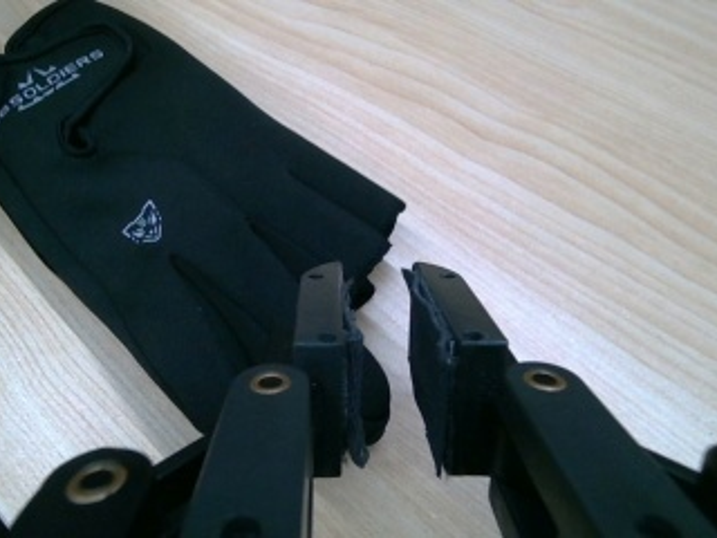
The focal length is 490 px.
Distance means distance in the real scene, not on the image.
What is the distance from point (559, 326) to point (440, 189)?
0.073 metres

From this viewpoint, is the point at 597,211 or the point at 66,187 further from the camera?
the point at 597,211

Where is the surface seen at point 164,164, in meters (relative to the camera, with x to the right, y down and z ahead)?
(-0.068, -0.037, 0.168)

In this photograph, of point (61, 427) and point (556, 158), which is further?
point (556, 158)

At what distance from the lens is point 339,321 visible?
0.081 metres

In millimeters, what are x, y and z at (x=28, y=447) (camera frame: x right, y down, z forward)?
(-103, 55, 145)

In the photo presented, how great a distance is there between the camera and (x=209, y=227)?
0.160m

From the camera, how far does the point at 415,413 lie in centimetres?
15.9

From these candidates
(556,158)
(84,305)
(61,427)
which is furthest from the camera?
(556,158)

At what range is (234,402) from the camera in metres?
0.064

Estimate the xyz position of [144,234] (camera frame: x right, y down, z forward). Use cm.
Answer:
(-7.1, -1.2, 15.8)

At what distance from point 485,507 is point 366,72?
19.9cm

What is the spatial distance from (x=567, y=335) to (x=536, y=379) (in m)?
0.118

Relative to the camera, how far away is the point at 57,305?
17.0 cm

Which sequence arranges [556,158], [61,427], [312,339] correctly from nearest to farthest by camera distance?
[312,339] → [61,427] → [556,158]

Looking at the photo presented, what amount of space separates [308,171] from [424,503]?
0.116m

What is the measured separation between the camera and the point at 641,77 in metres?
0.257

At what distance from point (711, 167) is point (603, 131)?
1.91 inches

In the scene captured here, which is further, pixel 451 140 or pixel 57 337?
pixel 451 140

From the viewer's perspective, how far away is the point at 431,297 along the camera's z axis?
9.1cm

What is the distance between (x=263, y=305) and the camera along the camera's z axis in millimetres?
156

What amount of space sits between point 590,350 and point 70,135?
0.202m

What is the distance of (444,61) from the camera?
25.3 cm
